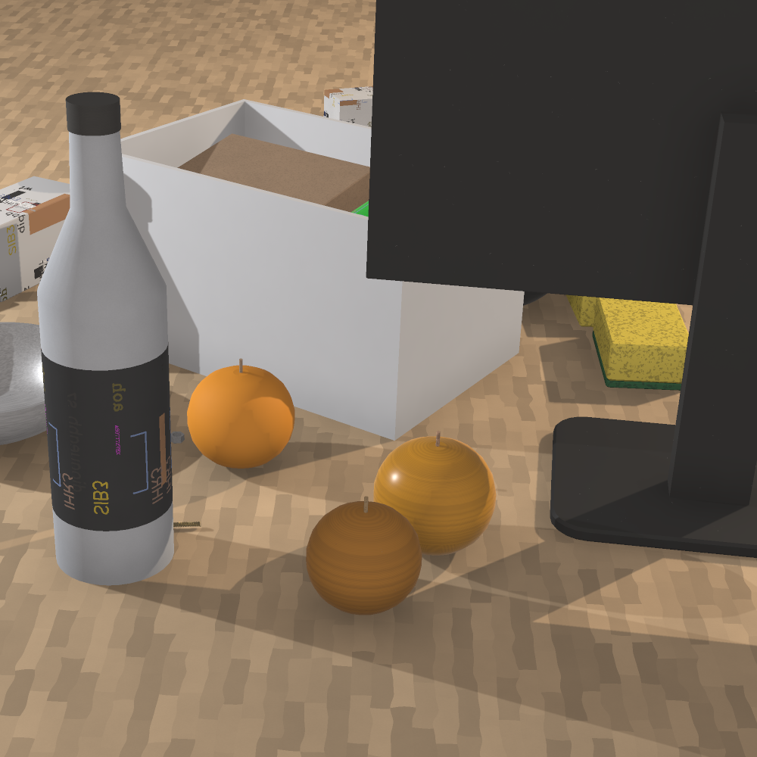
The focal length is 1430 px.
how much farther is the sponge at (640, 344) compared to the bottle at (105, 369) 33.4 cm
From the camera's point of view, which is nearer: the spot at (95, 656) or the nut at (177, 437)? the spot at (95, 656)
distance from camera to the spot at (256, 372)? 102.6 cm
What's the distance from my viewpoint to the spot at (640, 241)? 95.8 cm
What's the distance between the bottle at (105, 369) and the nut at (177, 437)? 23.8 cm
